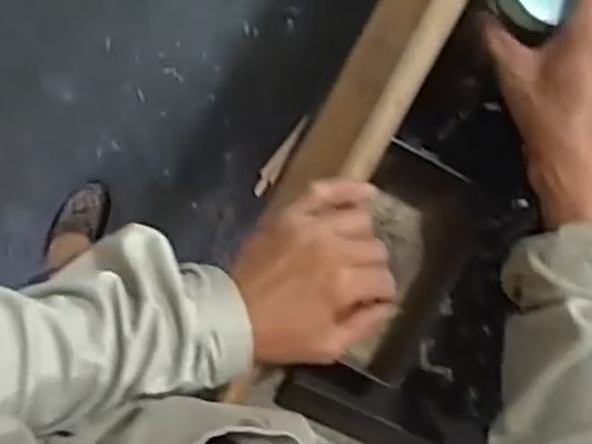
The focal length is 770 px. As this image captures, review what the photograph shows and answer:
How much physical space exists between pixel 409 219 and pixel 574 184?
0.485 ft

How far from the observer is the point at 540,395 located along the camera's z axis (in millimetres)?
425

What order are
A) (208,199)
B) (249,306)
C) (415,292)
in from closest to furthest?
(249,306) → (415,292) → (208,199)

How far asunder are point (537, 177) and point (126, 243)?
0.23m

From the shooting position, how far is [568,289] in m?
0.42

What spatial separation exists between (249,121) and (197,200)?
0.17 metres

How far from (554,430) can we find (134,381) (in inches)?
8.89

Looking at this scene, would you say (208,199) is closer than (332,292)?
No

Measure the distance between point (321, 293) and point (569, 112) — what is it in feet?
0.54

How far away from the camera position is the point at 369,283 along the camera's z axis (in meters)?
0.44

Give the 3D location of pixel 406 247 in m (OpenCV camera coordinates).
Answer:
(0.080, 0.020, 0.561)

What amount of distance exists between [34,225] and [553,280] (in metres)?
1.09

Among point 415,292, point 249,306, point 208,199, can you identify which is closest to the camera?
point 249,306

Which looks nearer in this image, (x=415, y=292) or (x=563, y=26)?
(x=563, y=26)

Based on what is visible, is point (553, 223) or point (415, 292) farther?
point (415, 292)

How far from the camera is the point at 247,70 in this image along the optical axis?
1.37 m

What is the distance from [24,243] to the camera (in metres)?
1.33

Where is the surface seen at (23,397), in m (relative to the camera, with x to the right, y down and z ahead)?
(-0.124, 0.080, 0.345)

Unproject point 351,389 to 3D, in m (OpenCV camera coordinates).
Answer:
(0.039, 0.121, 0.551)

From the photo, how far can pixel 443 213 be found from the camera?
54.9 centimetres

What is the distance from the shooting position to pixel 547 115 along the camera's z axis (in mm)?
437

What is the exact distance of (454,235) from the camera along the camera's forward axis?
0.55m

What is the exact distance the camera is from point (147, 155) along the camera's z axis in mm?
1370
